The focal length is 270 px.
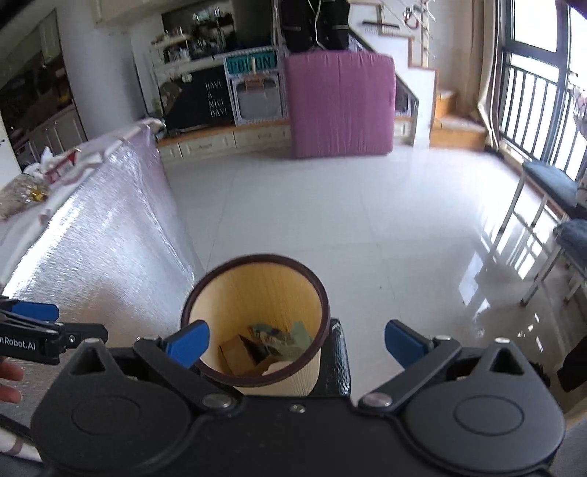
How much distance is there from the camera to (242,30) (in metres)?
1.64

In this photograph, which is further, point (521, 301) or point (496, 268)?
point (496, 268)

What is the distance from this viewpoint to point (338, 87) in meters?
1.52

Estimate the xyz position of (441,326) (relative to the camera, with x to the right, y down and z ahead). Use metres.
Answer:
(0.532, 0.272, 0.914)

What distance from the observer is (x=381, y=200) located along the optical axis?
58.30 inches

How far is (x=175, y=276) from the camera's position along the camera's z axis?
1.969ft

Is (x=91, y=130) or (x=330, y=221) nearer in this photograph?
(x=330, y=221)

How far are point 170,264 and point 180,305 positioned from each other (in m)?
0.10

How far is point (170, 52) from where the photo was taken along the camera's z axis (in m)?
1.50

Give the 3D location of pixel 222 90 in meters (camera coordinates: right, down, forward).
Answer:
(-0.587, -1.235, 1.732)

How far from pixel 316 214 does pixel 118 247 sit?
1114 mm

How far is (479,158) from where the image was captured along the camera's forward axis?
185.1cm

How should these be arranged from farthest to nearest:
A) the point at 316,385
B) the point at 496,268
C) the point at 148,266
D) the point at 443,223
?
the point at 443,223 > the point at 496,268 > the point at 316,385 > the point at 148,266

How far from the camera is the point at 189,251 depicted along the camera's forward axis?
2.361ft

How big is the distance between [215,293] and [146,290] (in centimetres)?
14.5

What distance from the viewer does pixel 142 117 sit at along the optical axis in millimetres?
2036

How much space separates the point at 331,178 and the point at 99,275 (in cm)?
151.1

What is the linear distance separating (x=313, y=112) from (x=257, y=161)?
0.57m

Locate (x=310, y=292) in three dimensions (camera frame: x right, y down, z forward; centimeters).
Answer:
(1.8, 6.8, 48.4)

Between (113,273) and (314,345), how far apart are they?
14.12 inches

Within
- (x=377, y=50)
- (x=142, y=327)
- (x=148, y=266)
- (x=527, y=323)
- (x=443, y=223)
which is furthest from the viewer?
(x=377, y=50)

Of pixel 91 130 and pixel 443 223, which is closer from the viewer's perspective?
pixel 443 223

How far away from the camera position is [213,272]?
19.61 inches
